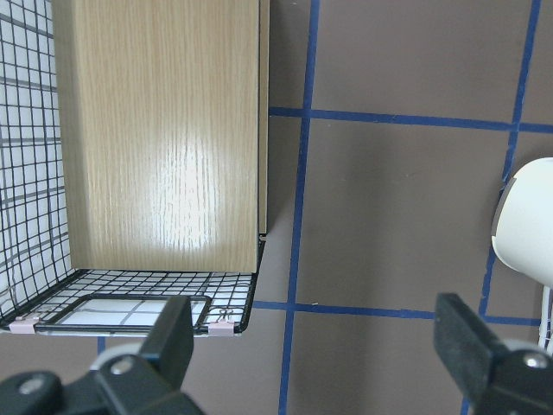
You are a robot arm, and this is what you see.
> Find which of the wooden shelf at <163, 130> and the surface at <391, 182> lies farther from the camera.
The surface at <391, 182> is further.
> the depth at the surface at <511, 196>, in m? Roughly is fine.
Roughly 0.46 metres from the viewpoint.
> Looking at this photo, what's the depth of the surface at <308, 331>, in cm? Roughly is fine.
It's roughly 50 centimetres from the lens.
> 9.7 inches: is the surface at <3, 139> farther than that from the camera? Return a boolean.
true
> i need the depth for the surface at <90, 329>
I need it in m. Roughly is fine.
Roughly 0.33 metres.
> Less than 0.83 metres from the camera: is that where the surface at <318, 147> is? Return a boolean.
true
